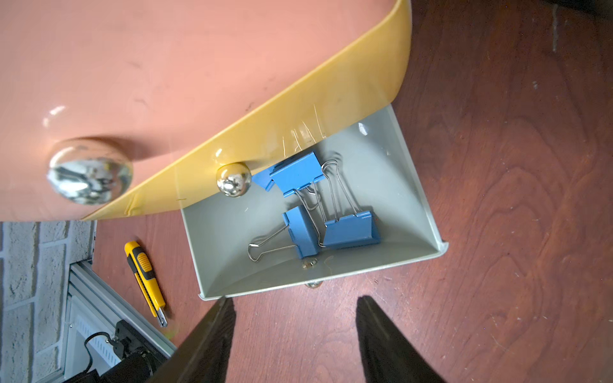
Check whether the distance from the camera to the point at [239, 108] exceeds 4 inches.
No
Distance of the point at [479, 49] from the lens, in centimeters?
19.5 centimeters
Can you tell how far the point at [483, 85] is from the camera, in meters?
0.195 meters
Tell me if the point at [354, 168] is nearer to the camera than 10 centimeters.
No
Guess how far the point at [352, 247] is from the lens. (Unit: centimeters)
21.5 centimeters
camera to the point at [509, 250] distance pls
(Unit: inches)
7.7 inches
